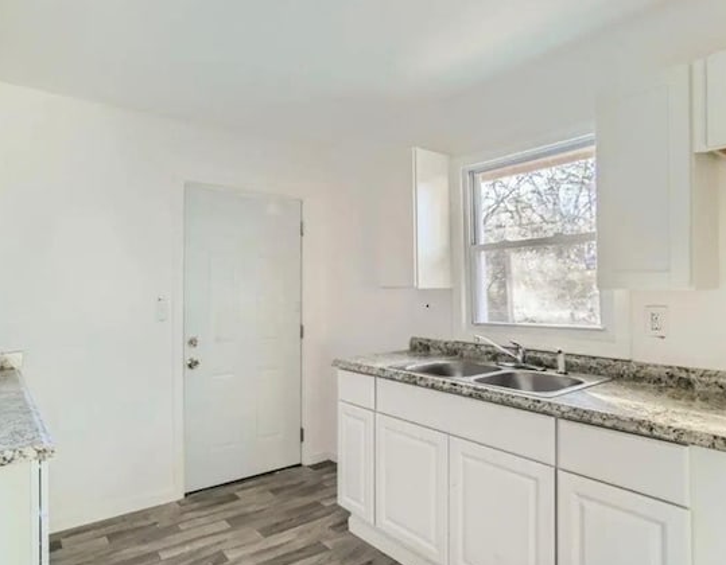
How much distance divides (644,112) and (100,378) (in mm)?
2919

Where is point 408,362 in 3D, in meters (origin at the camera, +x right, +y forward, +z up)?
(0.24, 2.56, -0.42)

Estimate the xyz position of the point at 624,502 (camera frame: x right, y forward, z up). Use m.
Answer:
(0.80, 1.51, -0.67)

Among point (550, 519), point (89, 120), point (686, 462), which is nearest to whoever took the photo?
point (686, 462)

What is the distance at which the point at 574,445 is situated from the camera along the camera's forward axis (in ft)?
5.35

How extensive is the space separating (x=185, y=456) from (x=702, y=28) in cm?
338

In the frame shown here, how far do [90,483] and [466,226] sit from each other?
8.52 feet

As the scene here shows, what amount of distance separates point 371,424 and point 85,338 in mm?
1659

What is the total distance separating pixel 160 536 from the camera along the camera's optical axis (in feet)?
8.18

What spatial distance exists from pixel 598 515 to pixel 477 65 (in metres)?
1.99

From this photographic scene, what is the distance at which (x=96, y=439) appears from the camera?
2.65m

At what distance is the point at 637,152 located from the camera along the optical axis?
5.99ft

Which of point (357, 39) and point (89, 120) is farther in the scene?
point (89, 120)

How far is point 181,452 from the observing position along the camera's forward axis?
295 centimetres

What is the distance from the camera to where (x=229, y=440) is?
10.5ft

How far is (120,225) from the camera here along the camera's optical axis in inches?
108

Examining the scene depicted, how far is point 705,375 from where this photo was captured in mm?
1877

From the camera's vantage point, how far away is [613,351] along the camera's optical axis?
216cm

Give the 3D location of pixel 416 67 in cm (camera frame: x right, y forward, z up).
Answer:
(26, 239, 107)

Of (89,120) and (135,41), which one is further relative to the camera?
(89,120)

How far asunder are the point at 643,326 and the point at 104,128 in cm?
295

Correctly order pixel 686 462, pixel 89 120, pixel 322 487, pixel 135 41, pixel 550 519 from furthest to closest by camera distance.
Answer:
pixel 322 487 > pixel 89 120 > pixel 135 41 > pixel 550 519 > pixel 686 462
